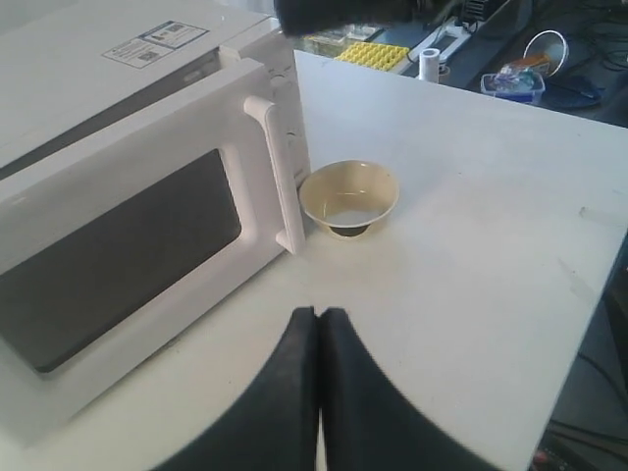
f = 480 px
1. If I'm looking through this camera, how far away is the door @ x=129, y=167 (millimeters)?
391 mm.
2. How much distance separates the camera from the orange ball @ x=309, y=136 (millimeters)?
No orange ball in this image.
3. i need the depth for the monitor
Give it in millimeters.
Not visible.
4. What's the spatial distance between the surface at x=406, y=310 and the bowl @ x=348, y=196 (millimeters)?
193 mm.
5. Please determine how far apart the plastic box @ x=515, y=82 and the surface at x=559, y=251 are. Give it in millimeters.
1989 mm.
